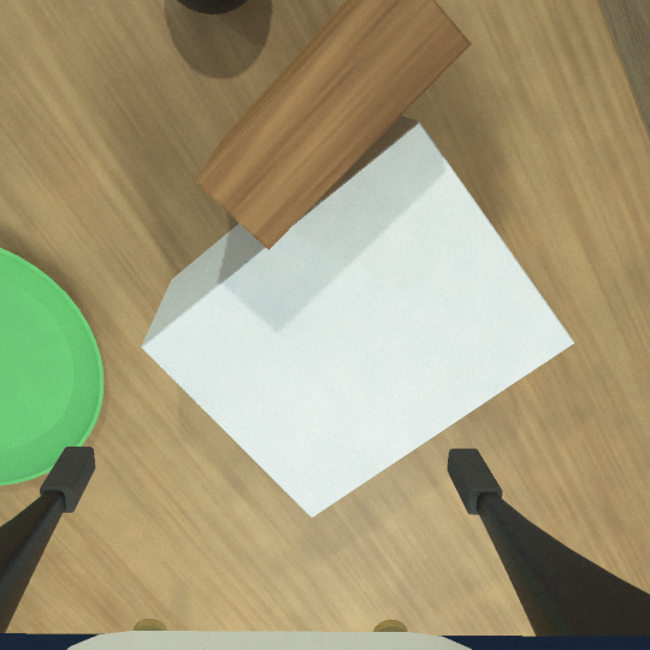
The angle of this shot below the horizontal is 67 degrees.
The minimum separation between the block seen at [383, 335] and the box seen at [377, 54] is 6 millimeters.
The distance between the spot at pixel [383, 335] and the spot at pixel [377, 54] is 101 millimeters.
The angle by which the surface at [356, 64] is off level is 0 degrees.
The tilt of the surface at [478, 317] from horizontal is 0 degrees.
